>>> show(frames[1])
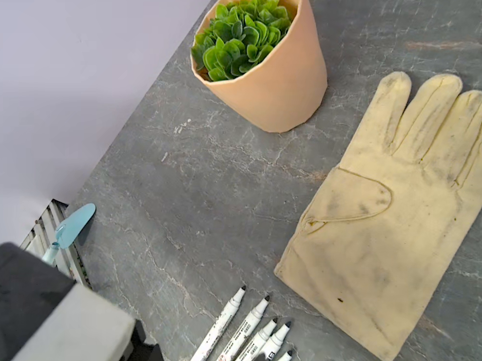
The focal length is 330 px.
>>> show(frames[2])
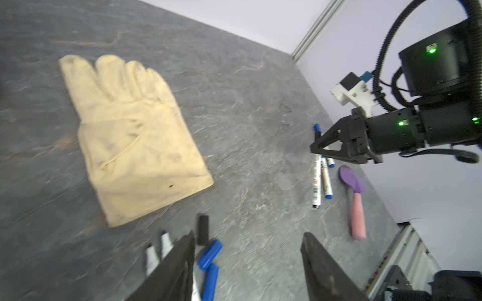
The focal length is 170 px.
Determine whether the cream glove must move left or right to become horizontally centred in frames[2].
right
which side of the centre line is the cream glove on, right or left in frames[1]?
right
